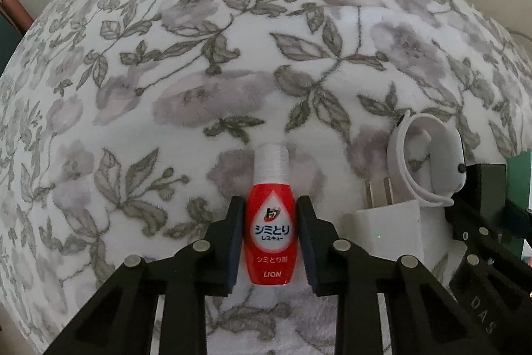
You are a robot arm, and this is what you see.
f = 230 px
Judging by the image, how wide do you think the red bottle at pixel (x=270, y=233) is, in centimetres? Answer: 2.4 centimetres
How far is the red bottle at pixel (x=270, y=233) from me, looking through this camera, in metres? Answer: 0.102 metres
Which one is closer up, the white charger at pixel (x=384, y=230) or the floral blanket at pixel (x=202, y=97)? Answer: The white charger
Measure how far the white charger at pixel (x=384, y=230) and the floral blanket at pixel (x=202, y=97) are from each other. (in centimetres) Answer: 12.8 centimetres
